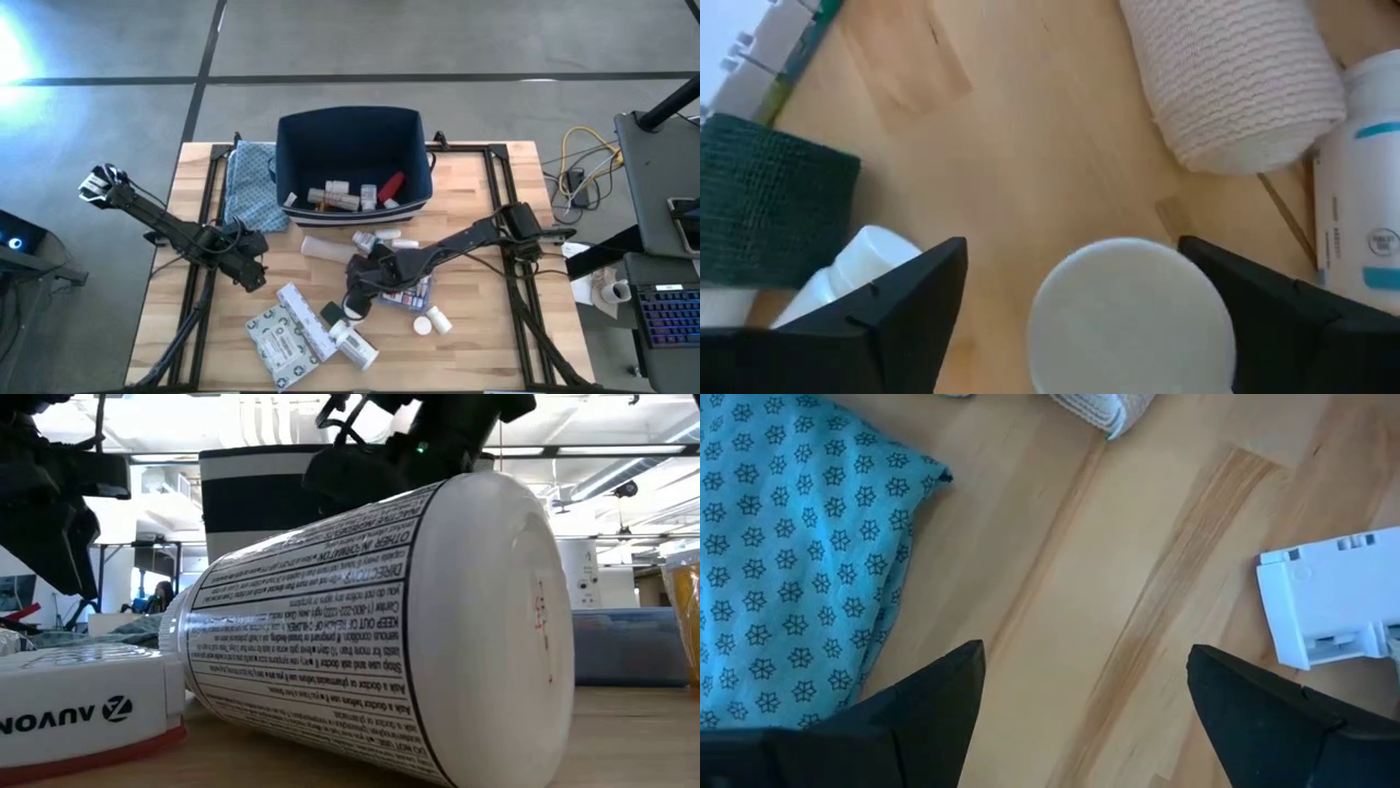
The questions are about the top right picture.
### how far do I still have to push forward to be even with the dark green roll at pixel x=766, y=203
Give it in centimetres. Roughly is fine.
1 centimetre

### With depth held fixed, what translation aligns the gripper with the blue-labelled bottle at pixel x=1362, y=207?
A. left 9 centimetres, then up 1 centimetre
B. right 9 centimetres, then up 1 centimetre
B

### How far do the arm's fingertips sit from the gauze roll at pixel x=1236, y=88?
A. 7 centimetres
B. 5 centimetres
A

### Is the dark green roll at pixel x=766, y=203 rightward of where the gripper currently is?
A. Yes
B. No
B

